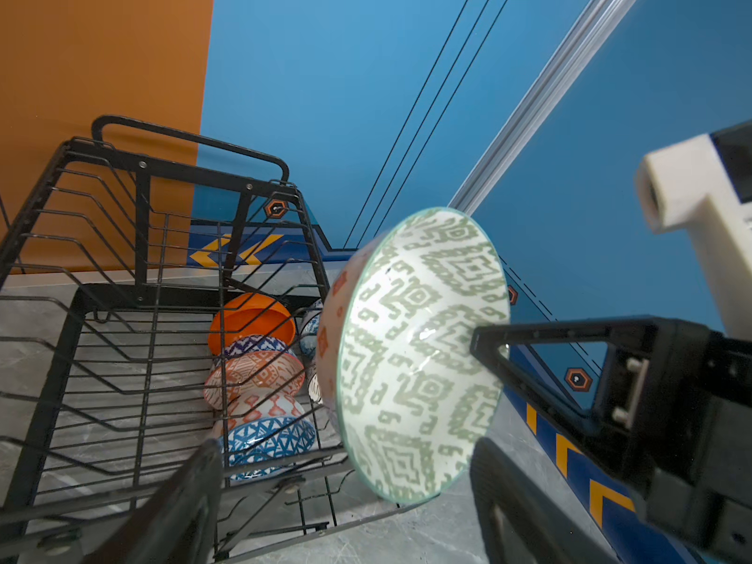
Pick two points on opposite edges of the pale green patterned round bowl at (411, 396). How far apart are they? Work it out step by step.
Real size ≈ 11.9 cm
Edges: (393, 501), (427, 210)
Apparent size = √((427 - 393)² + (501 - 210)²) = 293 px
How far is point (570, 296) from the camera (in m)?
0.613
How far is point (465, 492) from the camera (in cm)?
47.7
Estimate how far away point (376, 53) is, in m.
0.441
